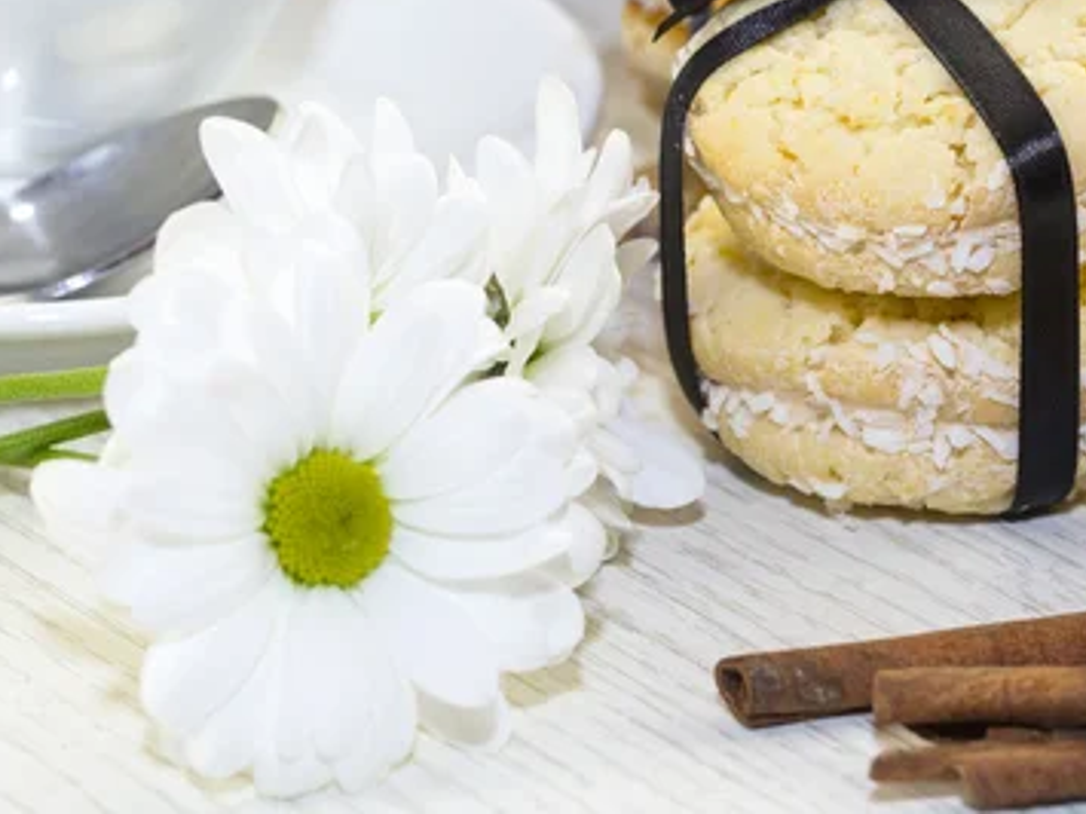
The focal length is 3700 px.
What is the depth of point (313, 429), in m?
0.380
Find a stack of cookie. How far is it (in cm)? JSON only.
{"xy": [934, 237], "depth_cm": 40.6}
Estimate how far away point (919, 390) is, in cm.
41.6
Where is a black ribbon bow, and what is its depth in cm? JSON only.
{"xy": [974, 74], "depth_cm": 40.9}
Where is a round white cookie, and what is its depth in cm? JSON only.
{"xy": [940, 371], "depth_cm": 41.6}
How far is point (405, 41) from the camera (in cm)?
51.1
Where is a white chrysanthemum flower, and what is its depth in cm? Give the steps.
Pixel: (325, 515)
Opposite edges: (209, 264), (411, 748)
Size in the image = sqrt((411 - 209)^2 + (748 - 264)^2) = 524 px
Real size ≈ 5.4 cm
Distance = focal length * real size / size in the image = 3700 * 5.4 / 524 = 38.1 cm
